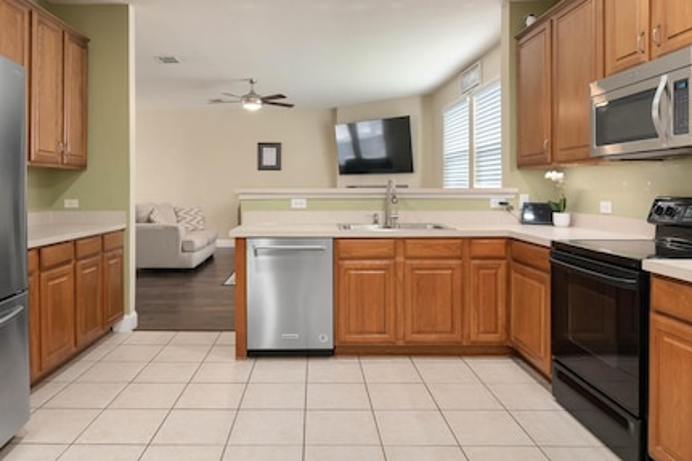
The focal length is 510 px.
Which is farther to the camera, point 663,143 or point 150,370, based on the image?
point 150,370

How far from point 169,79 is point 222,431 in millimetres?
5712

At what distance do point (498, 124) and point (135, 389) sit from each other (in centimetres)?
460

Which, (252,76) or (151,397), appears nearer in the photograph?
(151,397)

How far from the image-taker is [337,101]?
28.7 ft

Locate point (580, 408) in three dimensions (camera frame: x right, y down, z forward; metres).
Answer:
(1.13, 0.86, 2.59)

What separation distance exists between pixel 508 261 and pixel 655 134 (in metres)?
1.31

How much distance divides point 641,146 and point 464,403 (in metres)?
1.57

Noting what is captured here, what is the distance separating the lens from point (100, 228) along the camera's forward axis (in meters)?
3.59

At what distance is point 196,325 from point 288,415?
76.6 inches

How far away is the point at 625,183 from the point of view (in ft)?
10.5

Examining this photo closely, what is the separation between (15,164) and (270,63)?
436 centimetres

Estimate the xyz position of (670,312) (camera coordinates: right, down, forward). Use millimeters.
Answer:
(1189, 299, 1978)

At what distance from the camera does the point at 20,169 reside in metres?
2.17

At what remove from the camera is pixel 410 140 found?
8096mm

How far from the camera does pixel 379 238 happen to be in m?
3.44

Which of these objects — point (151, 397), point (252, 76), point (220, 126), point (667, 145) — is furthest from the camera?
point (220, 126)

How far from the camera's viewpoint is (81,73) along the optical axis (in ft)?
12.7

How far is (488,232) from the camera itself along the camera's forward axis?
3533 millimetres

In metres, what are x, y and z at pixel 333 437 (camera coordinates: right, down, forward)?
(-0.07, 0.96, 2.38)

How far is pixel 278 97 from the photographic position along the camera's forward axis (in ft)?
23.4

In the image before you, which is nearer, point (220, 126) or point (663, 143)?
point (663, 143)

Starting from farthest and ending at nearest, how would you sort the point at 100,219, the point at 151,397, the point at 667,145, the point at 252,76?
1. the point at 252,76
2. the point at 100,219
3. the point at 151,397
4. the point at 667,145
